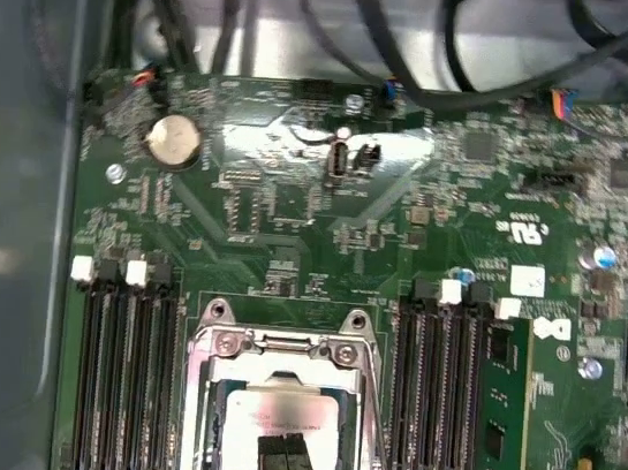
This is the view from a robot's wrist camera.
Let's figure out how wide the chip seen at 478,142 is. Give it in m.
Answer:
I'd put it at 0.013 m.
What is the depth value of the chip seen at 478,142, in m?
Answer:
The chip seen at 478,142 sits about 0.183 m away.
